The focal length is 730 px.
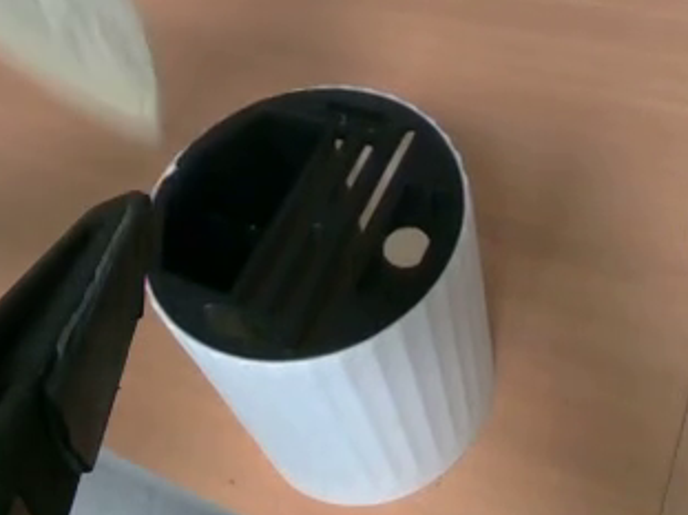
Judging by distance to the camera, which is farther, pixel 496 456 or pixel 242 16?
pixel 242 16

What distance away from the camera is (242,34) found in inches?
28.15

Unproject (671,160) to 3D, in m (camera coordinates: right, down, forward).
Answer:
(0.244, -0.072, 0.523)

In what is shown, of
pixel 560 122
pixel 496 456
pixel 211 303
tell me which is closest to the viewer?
pixel 211 303

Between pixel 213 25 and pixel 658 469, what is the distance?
0.576m

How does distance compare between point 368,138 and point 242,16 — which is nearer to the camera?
point 368,138

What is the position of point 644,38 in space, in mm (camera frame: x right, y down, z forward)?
(257, -187, 597)

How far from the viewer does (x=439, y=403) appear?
1.190ft

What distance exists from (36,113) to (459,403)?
536 millimetres

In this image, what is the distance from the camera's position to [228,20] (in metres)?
0.733

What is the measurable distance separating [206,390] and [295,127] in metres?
0.224

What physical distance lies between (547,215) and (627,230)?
56 millimetres

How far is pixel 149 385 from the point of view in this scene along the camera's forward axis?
0.509m

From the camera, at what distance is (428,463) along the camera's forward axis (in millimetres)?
407

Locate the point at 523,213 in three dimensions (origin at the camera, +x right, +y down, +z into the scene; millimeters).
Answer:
(132, -33, 524)

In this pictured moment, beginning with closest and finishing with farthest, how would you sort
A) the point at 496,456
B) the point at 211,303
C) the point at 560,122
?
the point at 211,303 < the point at 496,456 < the point at 560,122

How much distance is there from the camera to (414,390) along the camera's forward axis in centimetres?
33.7

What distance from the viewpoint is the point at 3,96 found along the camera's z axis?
0.742 meters

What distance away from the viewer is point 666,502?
398 millimetres

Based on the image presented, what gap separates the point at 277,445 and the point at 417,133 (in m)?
0.171

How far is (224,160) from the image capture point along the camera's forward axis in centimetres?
35.1

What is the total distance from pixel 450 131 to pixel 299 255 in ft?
1.025
